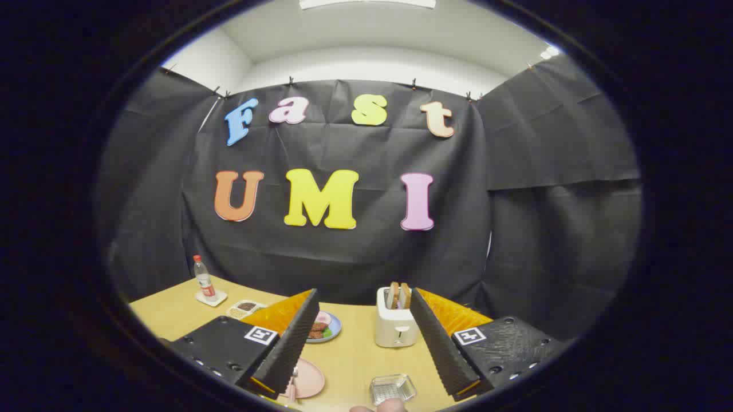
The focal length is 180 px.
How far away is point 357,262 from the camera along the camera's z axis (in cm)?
78.9

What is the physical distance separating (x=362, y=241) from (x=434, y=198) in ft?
1.342

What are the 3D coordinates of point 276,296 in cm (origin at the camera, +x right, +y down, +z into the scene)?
(-41.2, 42.4, 63.7)

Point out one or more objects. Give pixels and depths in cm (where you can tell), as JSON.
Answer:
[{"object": "wire cutlery holder", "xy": [391, 389]}, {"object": "coaster", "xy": [211, 298]}, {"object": "pink plate", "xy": [310, 379]}, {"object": "pale wooden table", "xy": [355, 355]}, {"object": "white toaster", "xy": [395, 326], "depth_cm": 36.2}, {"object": "small divided dish", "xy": [245, 309], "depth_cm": 44.6}]

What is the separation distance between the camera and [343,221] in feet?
2.627

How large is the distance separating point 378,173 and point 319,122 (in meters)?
0.444

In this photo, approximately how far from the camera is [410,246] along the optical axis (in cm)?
82.1

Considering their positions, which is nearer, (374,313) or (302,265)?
(374,313)

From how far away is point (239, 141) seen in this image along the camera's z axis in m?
0.760

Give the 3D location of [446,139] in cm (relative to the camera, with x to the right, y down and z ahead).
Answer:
(41.1, -44.7, 88.8)

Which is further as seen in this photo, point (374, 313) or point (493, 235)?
point (493, 235)

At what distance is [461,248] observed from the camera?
2.703 ft

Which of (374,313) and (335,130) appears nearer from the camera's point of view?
(374,313)

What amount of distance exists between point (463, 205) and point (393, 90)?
2.910 feet

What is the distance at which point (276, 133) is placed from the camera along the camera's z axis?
2.593ft

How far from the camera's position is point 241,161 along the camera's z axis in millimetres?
758

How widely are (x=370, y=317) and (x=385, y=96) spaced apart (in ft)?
4.174

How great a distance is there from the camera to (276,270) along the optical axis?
0.745 meters
